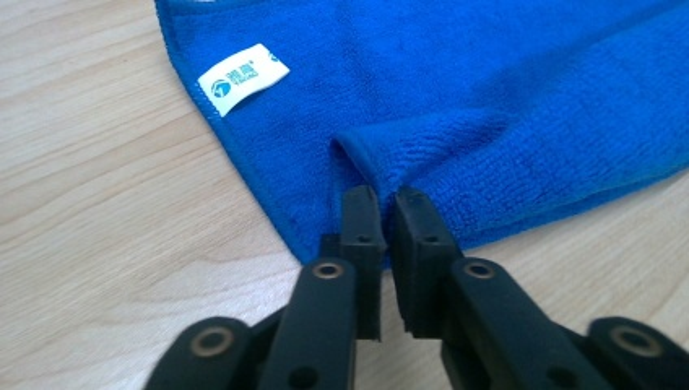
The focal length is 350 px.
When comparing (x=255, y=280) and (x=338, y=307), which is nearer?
(x=338, y=307)

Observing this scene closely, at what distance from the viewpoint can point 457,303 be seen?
0.220 ft

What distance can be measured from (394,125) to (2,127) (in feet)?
0.489

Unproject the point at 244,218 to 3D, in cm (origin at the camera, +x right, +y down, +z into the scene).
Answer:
(-3.6, 0.8, 12.6)

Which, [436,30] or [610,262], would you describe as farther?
[436,30]

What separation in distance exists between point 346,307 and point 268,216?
0.071m

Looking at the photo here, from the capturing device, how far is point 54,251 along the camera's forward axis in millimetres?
117

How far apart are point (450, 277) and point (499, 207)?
44 millimetres

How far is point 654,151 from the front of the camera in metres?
0.131

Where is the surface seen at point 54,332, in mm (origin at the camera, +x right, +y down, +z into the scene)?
(-89, 42, 107)

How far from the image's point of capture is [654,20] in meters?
0.164

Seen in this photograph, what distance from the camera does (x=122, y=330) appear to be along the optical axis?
10.8 centimetres

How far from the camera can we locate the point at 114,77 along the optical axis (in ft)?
0.487

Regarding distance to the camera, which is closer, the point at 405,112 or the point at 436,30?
the point at 405,112

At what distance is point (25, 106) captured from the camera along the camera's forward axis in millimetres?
140

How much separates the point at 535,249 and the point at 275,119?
11.0 cm

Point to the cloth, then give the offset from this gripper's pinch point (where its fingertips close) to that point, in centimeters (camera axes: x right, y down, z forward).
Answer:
[382,163], offset (0.1, -1.7, -1.2)

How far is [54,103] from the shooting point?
0.463ft

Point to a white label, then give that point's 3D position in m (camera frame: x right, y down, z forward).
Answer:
[242,78], at (-0.043, -0.049, 0.147)
